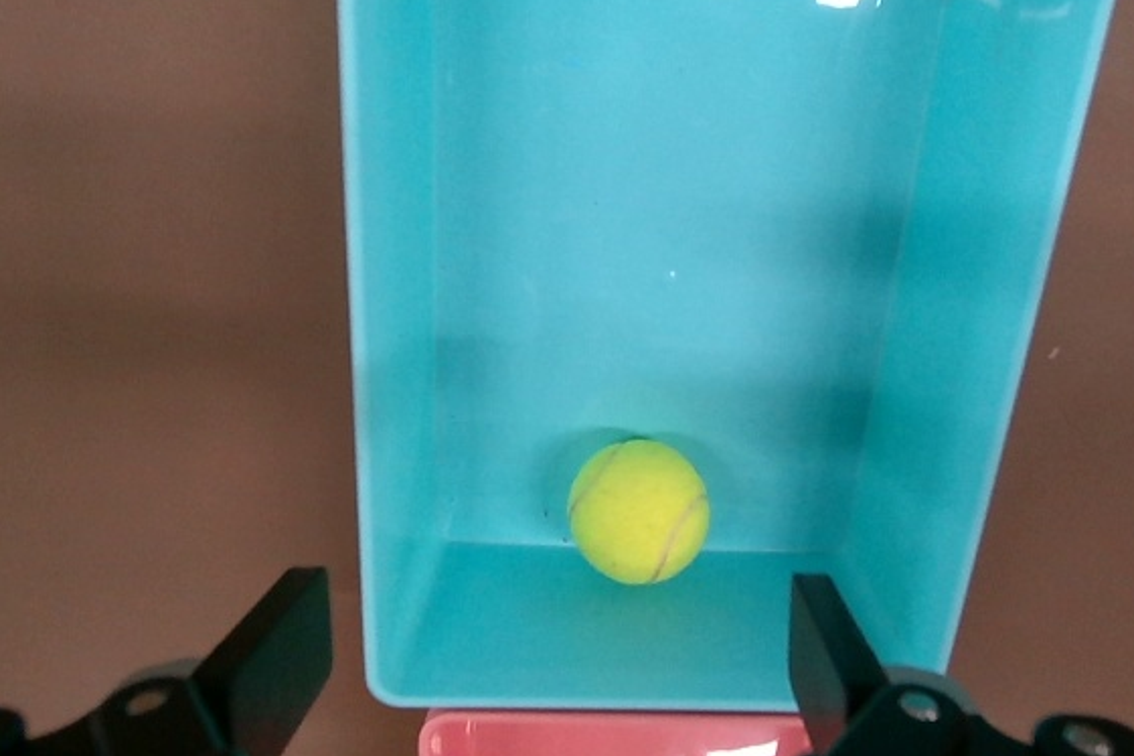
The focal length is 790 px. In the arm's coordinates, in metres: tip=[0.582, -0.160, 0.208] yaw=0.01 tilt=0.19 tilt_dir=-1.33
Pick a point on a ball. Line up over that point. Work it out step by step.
Ball: pixel (638, 511)
Where the gripper would land: (569, 305)
Offset right in the picture ≈ 0.027 m
Offset up in the picture ≈ -0.082 m
Picture right, in the arm's axes = (cos(yaw), sin(yaw)) = (cos(0.01), sin(0.01)) = (1.000, 0.010)
Picture up, in the arm's axes = (-sin(yaw), cos(yaw)) = (-0.010, 1.000)
Move = offset right × picture right + offset up × picture up = 0.027 × (1.000, 0.010) + (-0.082) × (-0.010, 1.000) = (0.028, -0.082) m
Goal = tip + move = (0.582, -0.160) + (0.028, -0.082) = (0.610, -0.242) m
Length of the move = √(0.028² + (-0.082)²) = 0.087 m
Lined up before the move (within 0.02 m)? 0.087 ≥ 0.02, so no
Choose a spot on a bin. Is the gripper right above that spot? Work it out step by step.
Bin: pixel (381, 262)
Where the gripper would land: (569, 305)
Offset right in the picture ≈ -0.068 m
Offset up in the picture ≈ 0.038 m
Picture right, in the arm's axes = (cos(yaw), sin(yaw)) = (cos(0.01), sin(0.01)) = (1.000, 0.010)
Picture up, in the arm's axes = (-sin(yaw), cos(yaw)) = (-0.010, 1.000)
Move = offset right × picture right + offset up × picture up = -0.068 × (1.000, 0.010) + 0.038 × (-0.010, 1.000) = (-0.068, 0.037) m
Goal = tip + move = (0.582, -0.160) + (-0.068, 0.037) = (0.514, -0.123) m
Length of the move = √((-0.068)² + 0.037²) = 0.077 m
Lined up (within 0.02 m)? 0.077 ≥ 0.02, so no
